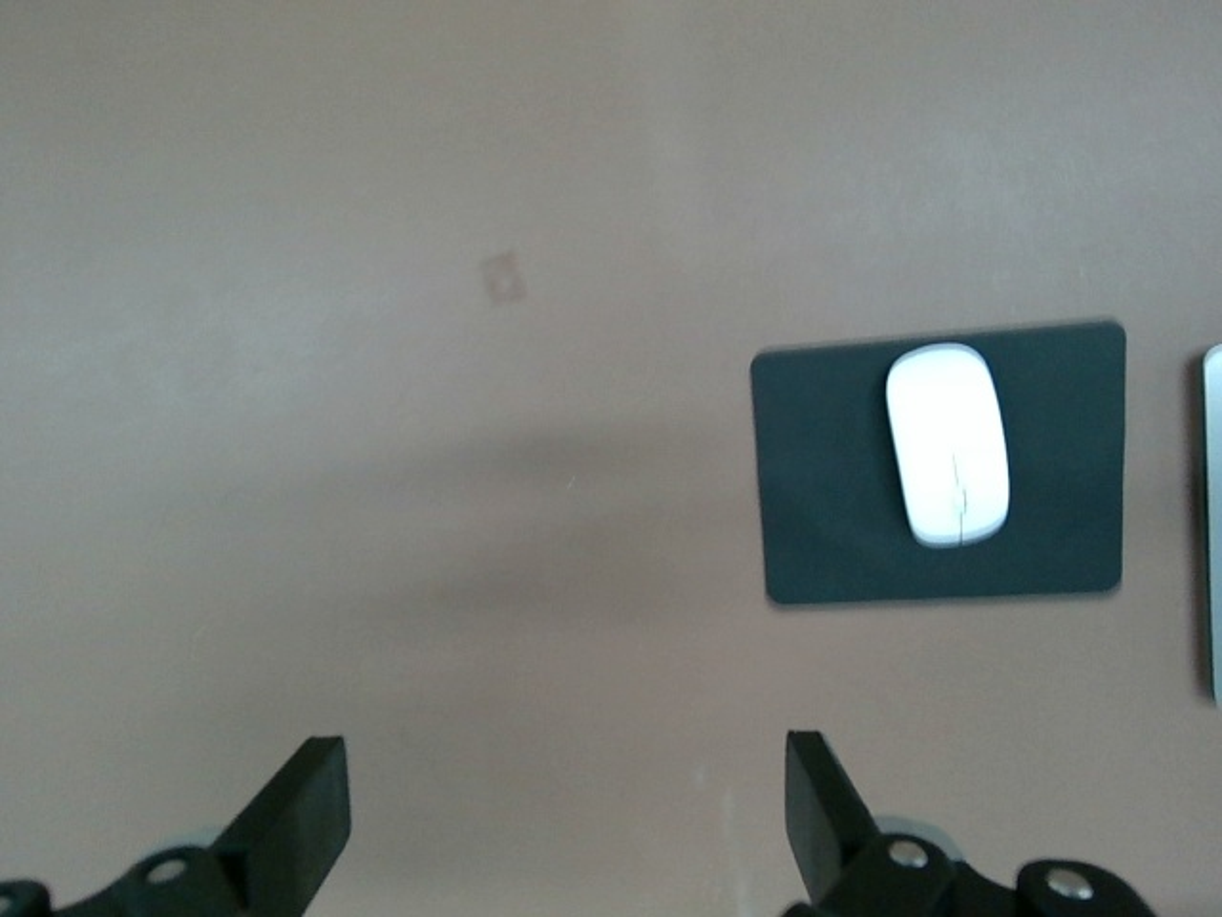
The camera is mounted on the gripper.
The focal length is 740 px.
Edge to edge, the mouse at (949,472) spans 60 mm.
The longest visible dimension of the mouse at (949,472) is 118 mm.
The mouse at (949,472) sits 421 mm from the camera.
